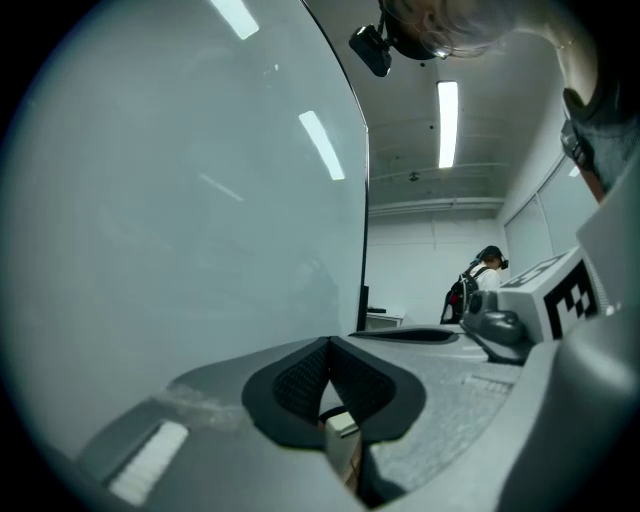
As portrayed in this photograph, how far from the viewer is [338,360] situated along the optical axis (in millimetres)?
90

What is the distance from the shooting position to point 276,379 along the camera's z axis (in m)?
0.054

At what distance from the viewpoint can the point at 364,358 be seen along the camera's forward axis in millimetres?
71

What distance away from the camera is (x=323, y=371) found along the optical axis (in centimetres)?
9.3

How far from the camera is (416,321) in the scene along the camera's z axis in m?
2.359

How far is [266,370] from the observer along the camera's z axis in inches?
2.31

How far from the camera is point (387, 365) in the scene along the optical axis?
0.061m

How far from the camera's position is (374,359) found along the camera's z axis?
68mm

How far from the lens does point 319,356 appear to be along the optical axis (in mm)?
90
